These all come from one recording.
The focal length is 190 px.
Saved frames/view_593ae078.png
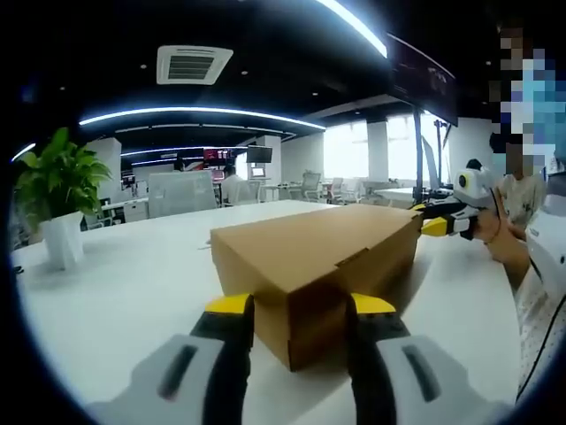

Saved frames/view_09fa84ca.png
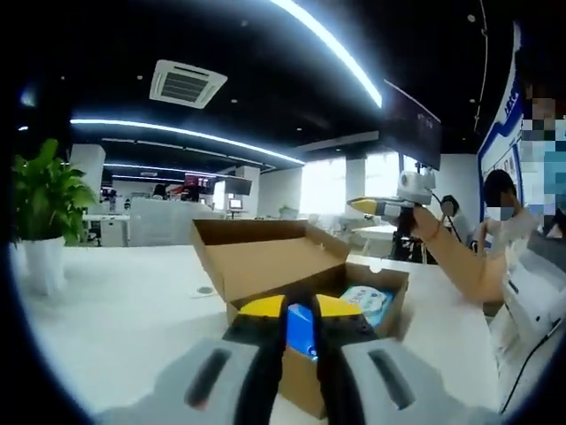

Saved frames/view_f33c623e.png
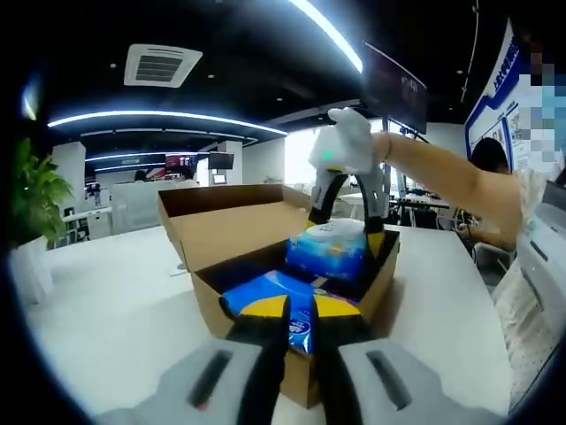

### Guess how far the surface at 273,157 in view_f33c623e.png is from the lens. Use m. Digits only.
5.440

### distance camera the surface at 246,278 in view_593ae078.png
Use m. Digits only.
0.133

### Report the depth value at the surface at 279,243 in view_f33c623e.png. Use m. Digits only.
0.277

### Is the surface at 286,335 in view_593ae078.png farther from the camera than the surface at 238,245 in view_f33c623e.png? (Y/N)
N

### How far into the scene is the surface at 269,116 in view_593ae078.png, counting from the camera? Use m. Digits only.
4.050

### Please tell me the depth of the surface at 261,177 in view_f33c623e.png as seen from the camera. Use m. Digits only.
5.697

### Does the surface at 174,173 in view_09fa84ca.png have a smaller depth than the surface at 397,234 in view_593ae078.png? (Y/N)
N

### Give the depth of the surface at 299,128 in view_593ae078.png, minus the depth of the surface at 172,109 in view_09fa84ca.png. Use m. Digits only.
2.967

